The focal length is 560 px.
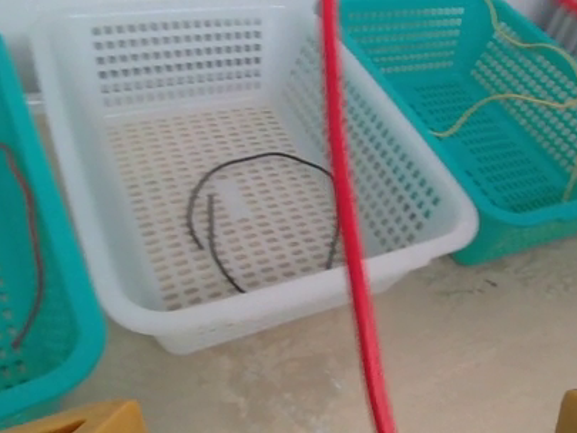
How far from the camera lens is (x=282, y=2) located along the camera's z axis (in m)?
0.58

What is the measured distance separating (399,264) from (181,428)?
0.18 metres

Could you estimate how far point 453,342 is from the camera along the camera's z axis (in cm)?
44.5

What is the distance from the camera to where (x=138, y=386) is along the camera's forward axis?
0.39m

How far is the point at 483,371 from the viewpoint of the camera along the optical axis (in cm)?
43.0

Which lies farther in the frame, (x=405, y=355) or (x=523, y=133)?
(x=523, y=133)

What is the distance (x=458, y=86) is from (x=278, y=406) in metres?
0.49

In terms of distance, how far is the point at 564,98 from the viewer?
0.60 metres

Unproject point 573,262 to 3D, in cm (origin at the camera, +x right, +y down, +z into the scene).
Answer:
(28.2, 4.6, 52.4)

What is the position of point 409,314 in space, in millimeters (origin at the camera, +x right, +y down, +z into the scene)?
(102, 82, 460)

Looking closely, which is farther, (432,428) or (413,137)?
(413,137)

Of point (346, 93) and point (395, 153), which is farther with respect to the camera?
point (346, 93)

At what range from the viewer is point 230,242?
1.567 feet

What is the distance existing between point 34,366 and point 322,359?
0.651ft

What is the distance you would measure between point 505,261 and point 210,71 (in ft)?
1.16

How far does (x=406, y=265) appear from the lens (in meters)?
0.36

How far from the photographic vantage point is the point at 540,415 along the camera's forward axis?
1.344ft
